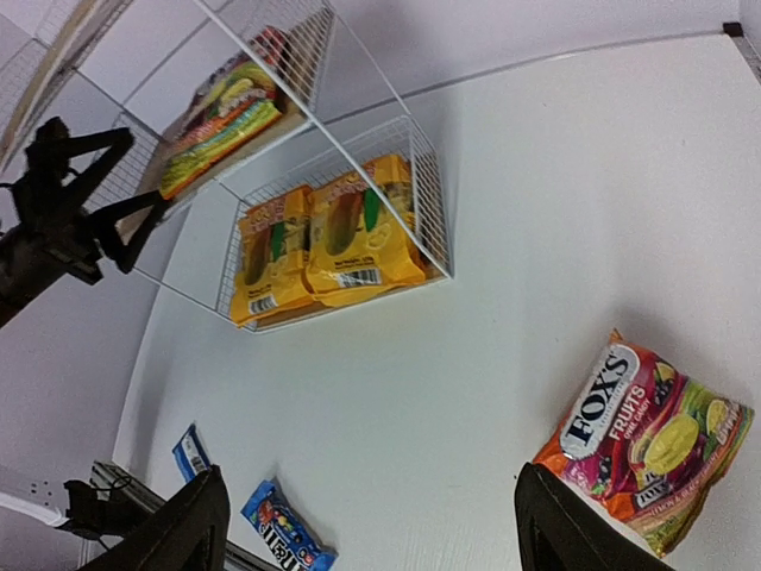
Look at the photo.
Quick one: in the hand's frame, is the blue candy packet at 291,544 up or down from the tool line, and how far, in inches? 13.2 in down
After going 10 in forward, am I still short of the blue candy packet at 291,544? Reply YES or NO. NO
